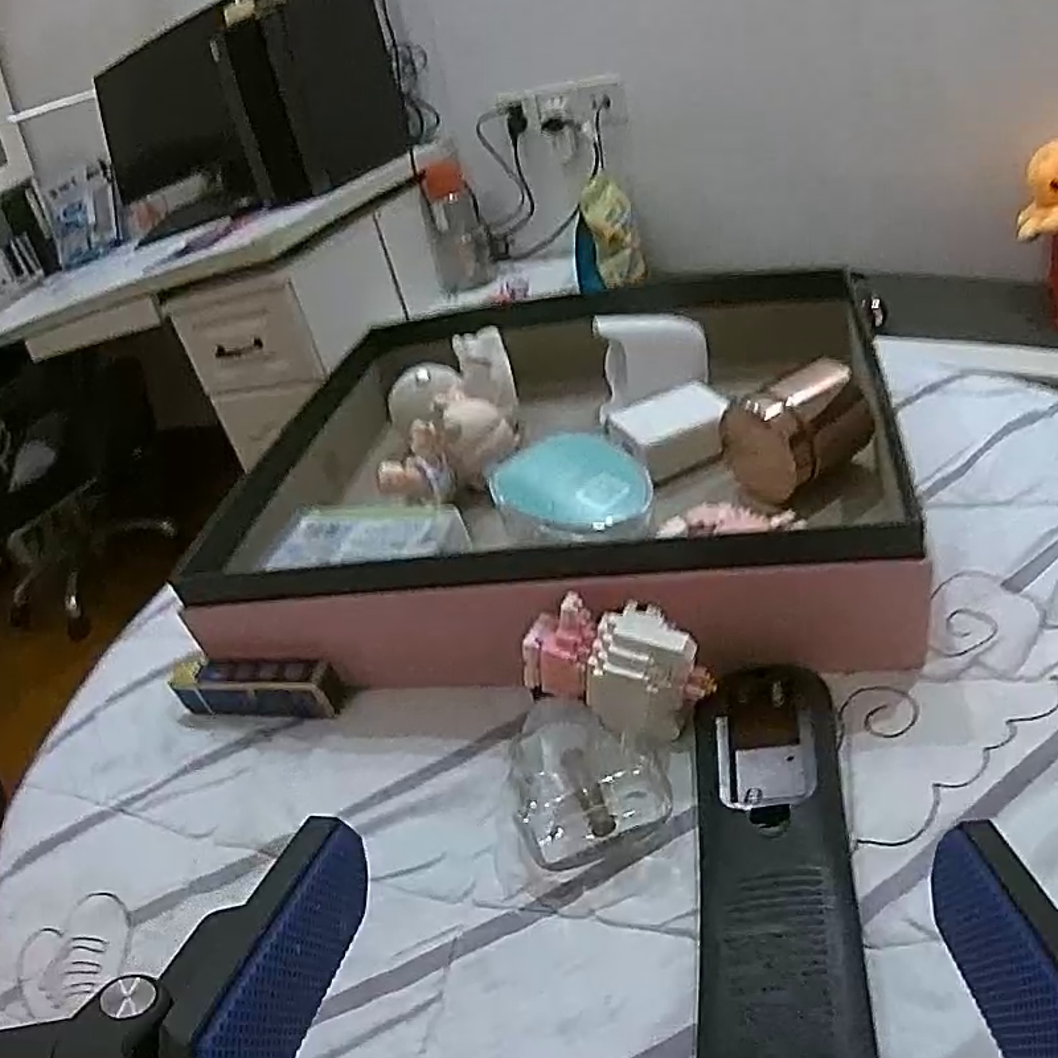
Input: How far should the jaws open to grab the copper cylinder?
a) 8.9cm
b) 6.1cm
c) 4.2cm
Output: c
